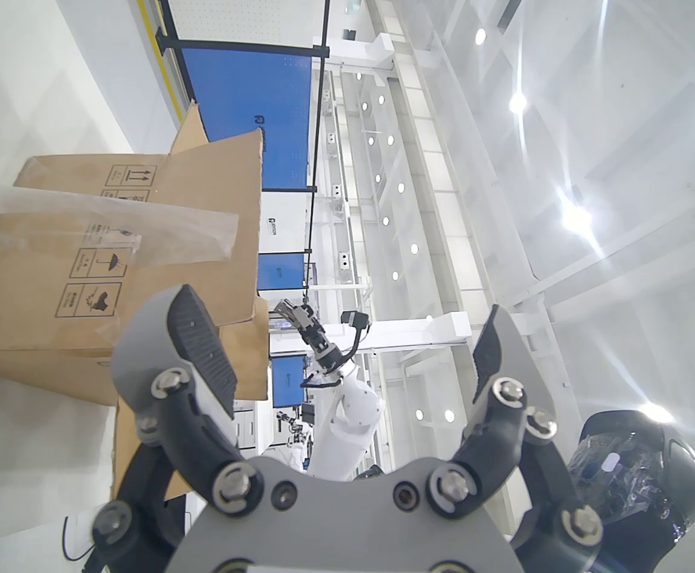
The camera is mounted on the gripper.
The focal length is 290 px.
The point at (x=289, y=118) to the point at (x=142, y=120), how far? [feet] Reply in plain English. It comes to 4 feet.
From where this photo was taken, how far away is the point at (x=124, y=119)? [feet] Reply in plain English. About 5 feet from the camera.
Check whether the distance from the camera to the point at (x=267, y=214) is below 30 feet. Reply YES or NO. YES
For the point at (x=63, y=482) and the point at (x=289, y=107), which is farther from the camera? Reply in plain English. The point at (x=289, y=107) lies farther out.
